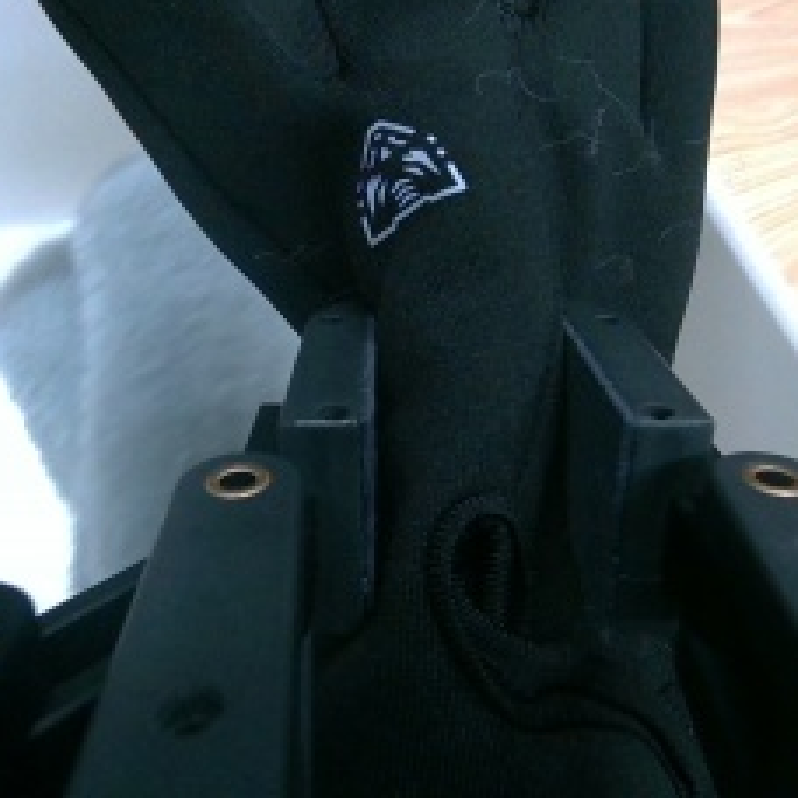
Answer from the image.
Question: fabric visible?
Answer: yes

